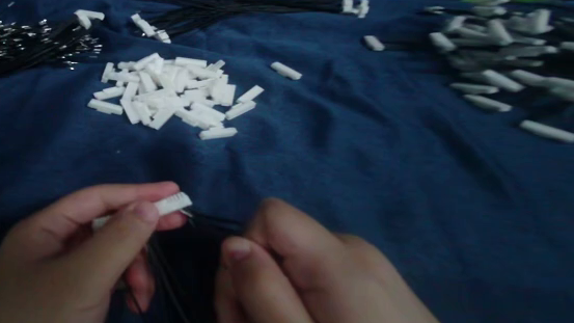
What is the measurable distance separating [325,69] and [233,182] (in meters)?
0.189

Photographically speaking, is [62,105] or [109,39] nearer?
[62,105]

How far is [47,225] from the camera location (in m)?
0.146

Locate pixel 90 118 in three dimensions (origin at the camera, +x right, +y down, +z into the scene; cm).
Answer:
(-14.7, -3.5, 24.0)

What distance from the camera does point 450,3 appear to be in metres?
0.517

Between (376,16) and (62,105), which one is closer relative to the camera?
(62,105)

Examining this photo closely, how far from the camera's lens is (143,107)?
0.843ft

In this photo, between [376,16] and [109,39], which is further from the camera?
[376,16]

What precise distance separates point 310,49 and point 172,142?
0.216m

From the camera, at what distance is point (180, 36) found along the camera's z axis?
328 mm

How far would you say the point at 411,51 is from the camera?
0.433 m

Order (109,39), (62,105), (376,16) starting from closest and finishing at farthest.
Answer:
(62,105) < (109,39) < (376,16)

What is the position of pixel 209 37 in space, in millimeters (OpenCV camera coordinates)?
(-66, -169, 337)

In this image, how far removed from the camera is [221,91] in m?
0.299

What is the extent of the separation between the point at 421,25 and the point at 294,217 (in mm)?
420

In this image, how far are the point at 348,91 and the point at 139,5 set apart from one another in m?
0.254

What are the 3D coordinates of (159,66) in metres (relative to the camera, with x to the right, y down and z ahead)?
(-0.100, -0.106, 0.274)

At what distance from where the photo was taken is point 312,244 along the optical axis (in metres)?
0.167

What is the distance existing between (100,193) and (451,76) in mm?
387

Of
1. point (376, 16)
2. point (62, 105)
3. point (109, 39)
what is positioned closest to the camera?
point (62, 105)

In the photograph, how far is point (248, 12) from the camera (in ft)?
1.228

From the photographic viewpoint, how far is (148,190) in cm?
17.4

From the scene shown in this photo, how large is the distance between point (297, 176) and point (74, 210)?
164 mm
